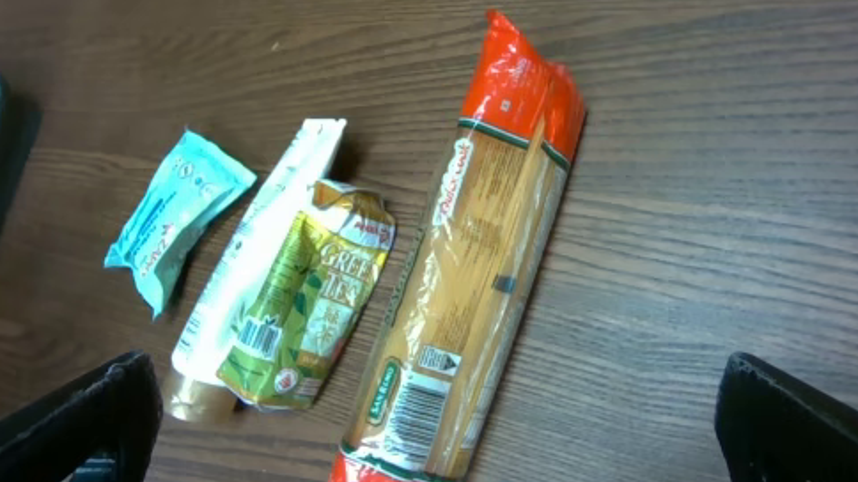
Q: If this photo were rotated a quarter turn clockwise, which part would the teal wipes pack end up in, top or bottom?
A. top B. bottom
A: A. top
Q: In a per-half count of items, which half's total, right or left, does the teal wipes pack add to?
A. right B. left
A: B. left
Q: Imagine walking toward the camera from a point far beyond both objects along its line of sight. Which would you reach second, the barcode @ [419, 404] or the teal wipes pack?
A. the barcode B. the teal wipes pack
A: A. the barcode
